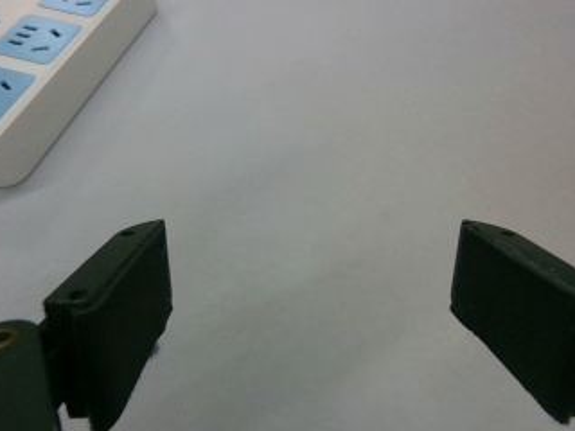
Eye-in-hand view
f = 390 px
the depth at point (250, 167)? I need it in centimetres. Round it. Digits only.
20
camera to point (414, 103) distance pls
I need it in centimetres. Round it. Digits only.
23
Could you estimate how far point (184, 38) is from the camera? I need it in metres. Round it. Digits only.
0.25
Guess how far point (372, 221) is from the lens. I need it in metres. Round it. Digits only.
0.19
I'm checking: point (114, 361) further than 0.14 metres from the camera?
Nope
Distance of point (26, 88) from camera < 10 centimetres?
Nope
